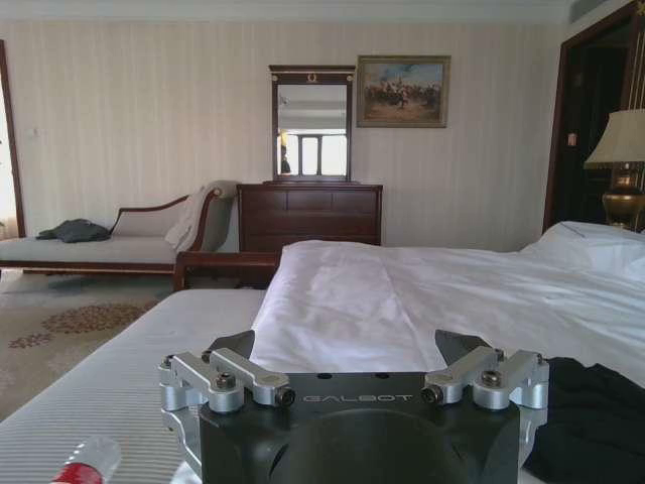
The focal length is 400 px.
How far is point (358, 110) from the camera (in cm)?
344.8
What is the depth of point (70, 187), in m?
3.560
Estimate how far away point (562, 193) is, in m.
3.393
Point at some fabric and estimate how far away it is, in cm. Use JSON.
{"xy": [119, 249], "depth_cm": 296.3}
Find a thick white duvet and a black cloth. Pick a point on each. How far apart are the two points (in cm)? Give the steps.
Thick white duvet: pixel (348, 307), depth: about 89.9 cm
Black cloth: pixel (79, 229), depth: about 315.4 cm
Difference in the image plane: about 203.3 cm
Depth difference = 315.4 - 89.9 = 225.5 cm
Total distance = sqrt(difference in the image plane^2 + depth difference^2) = sqrt(203.3^2 + 225.5^2) = 303.6 cm
